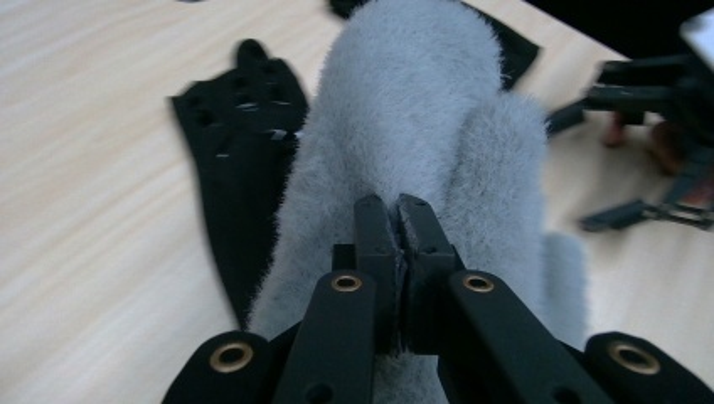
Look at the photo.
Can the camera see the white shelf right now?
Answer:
No.
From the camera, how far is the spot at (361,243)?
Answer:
8 centimetres.
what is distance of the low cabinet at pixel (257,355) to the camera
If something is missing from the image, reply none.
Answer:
none
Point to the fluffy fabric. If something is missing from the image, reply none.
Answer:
(421,127)
